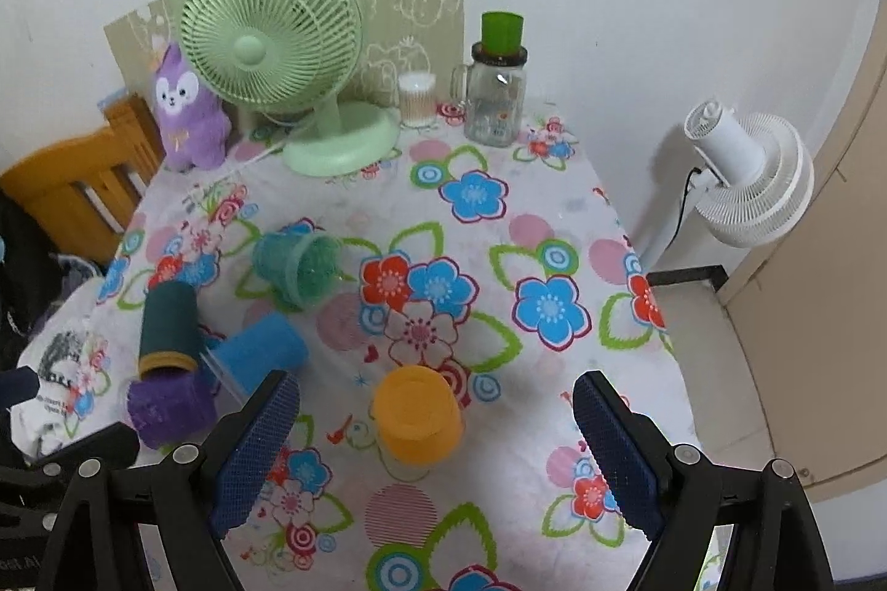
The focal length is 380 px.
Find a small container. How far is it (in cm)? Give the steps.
Location: (417, 99)
Edges: (398, 99), (437, 99)
Size in the image = 437 - 398 = 39 px
True size ≈ 5.6 cm
Depth = focal length × true size / size in the image = 380 × 5.6 / 39 = 54.6 cm
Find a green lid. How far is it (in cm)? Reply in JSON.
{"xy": [502, 34], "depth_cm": 38.8}
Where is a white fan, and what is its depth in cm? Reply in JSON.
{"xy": [746, 178], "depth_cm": 49.7}
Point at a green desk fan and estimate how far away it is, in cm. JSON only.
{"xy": [291, 55], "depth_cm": 30.5}
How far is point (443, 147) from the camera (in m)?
0.520
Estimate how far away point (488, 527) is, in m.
0.250
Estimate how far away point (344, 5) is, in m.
0.283
